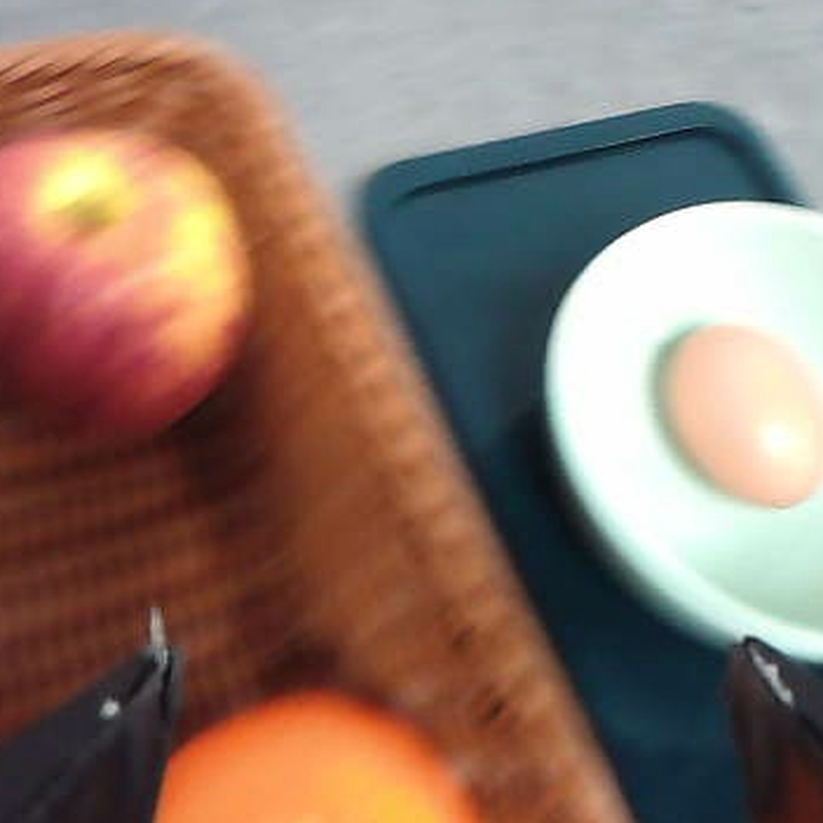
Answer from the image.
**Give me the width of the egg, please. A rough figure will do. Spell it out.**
six centimetres

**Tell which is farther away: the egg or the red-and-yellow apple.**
the egg

